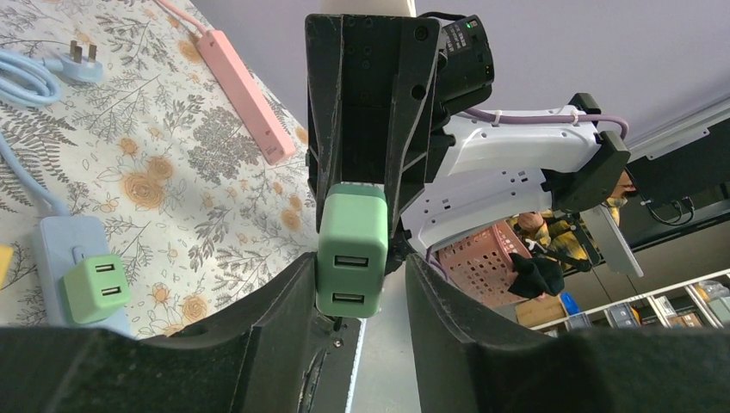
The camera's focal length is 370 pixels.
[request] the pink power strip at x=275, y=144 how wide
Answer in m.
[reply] 0.05m.
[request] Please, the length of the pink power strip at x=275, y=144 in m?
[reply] 0.23m.
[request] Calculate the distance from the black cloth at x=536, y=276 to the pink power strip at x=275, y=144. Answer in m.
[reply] 0.69m.
